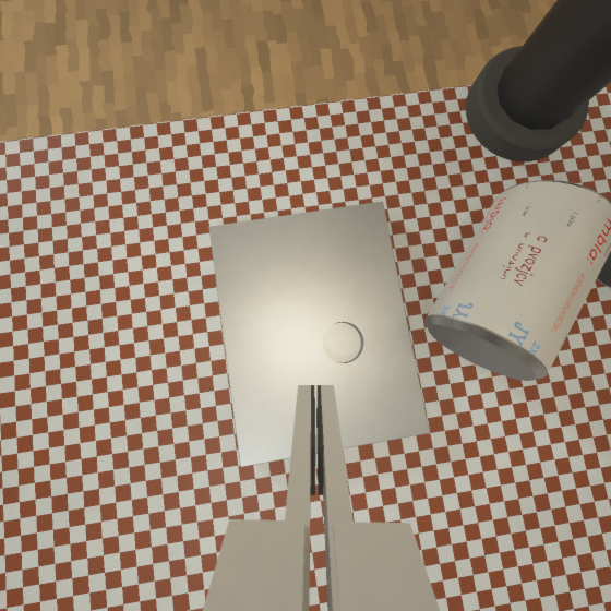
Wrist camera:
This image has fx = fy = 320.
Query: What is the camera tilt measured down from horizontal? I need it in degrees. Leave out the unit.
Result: 83
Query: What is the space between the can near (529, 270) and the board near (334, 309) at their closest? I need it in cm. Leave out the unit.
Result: 1
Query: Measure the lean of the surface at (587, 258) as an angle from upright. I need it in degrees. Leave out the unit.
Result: 72
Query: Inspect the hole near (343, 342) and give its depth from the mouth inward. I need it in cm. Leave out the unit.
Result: 1
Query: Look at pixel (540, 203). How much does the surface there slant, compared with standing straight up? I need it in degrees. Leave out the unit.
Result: 51
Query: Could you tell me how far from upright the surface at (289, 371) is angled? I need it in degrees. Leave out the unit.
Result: 90
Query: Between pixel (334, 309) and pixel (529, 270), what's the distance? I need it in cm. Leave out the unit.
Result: 12
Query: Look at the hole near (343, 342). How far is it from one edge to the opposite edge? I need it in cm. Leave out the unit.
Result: 3
